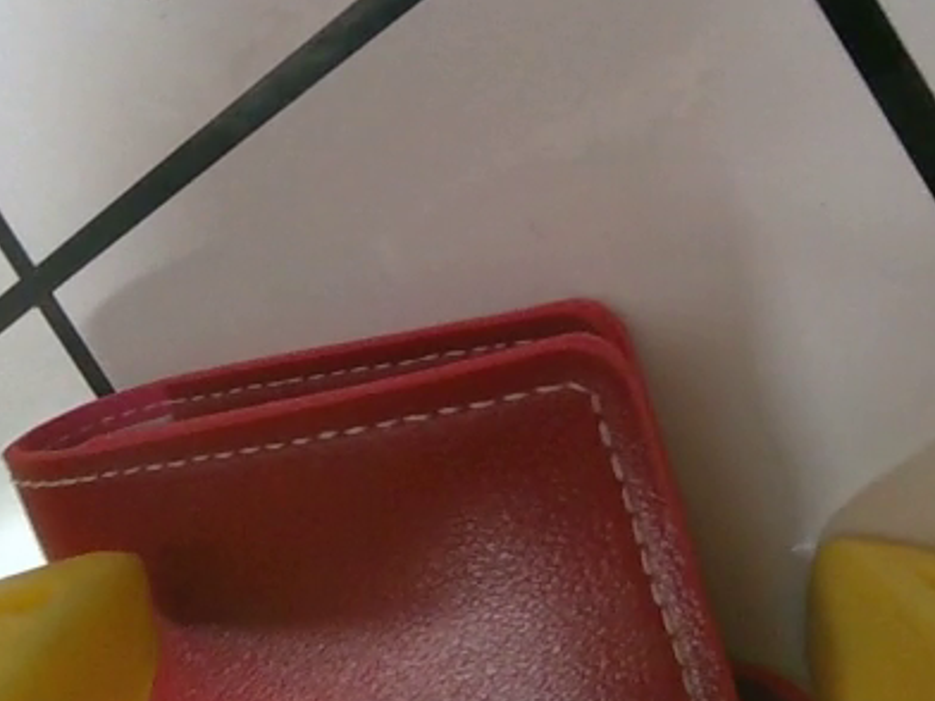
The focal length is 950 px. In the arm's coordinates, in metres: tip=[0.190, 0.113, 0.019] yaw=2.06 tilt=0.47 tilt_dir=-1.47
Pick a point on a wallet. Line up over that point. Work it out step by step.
Wallet: at (413, 544)
Spot straight below the gripper: (478, 598)
Error right in the picture ≈ -0.002 m
Error up in the picture ≈ 0.010 m
Picture right, in the arm's axes = (cos(yaw), sin(yaw)) = (cos(2.06), sin(2.06)) = (-0.470, 0.883)
Picture up, in the arm's axes = (-sin(yaw), cos(yaw)) = (-0.883, -0.470)
Move = error right · picture right + error up · picture up = -0.002 · (-0.470, 0.883) + 0.010 · (-0.883, -0.470) = (-0.008, -0.006) m
Goal = tip + move = (0.190, 0.113) + (-0.008, -0.006) = (0.182, 0.107) m
Length of the move = √((-0.008)² + (-0.006)²) = 0.010 m
Already lined up (within 0.02 m)? 0.010 < 0.02, so yes
